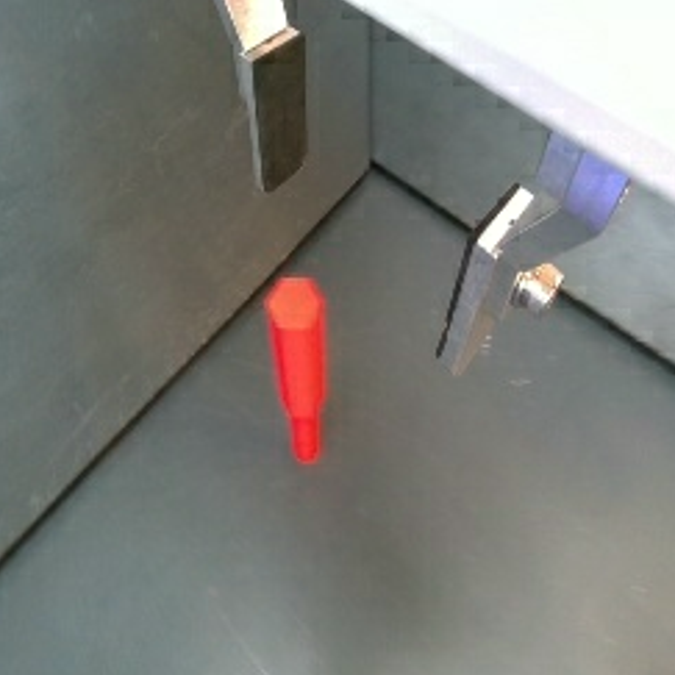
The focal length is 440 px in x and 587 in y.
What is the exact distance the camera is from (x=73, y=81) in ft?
0.772

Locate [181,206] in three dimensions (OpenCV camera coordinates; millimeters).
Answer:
(-97, -61, 270)

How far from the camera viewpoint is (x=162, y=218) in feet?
0.865

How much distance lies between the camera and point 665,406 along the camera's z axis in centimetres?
27.0

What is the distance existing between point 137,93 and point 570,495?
1.002 ft

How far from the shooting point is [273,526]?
0.235 meters

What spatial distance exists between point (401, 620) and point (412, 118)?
27.2 cm

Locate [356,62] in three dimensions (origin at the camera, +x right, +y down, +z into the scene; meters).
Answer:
(0.016, -0.166, 0.347)

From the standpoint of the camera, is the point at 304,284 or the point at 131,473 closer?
the point at 304,284

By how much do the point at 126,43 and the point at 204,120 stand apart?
5.3 cm

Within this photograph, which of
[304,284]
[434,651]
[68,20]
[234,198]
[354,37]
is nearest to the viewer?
[304,284]

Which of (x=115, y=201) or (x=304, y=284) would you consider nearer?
(x=304, y=284)

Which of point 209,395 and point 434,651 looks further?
point 209,395

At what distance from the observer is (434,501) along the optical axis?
0.242 meters

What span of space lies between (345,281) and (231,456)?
0.403ft

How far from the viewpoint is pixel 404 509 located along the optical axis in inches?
9.43

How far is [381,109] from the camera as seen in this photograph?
1.178 feet

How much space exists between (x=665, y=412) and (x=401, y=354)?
16.4 cm

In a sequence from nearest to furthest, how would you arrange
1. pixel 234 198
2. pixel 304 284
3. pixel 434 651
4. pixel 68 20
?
pixel 304 284
pixel 434 651
pixel 68 20
pixel 234 198

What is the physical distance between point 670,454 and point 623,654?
0.322 feet

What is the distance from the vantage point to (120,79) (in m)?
0.249

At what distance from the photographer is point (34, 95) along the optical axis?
0.225 meters

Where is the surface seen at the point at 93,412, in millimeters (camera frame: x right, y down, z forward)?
(-137, 32, 242)
